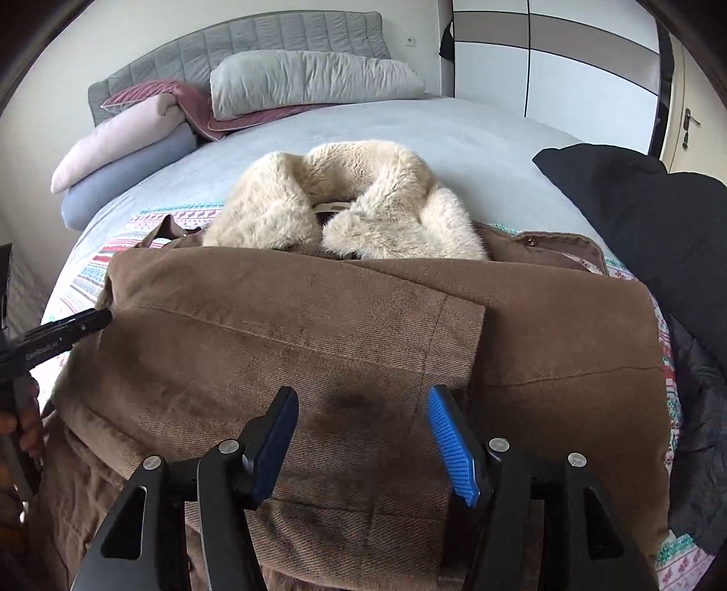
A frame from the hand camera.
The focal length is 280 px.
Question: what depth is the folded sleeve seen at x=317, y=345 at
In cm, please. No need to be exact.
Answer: approx. 14 cm

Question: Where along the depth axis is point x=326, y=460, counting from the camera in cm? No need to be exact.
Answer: approx. 11 cm

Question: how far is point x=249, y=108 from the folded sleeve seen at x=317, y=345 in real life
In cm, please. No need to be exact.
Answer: approx. 111 cm

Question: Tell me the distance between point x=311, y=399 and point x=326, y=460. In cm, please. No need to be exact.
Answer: approx. 3 cm

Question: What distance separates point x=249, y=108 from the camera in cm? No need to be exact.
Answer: approx. 78 cm

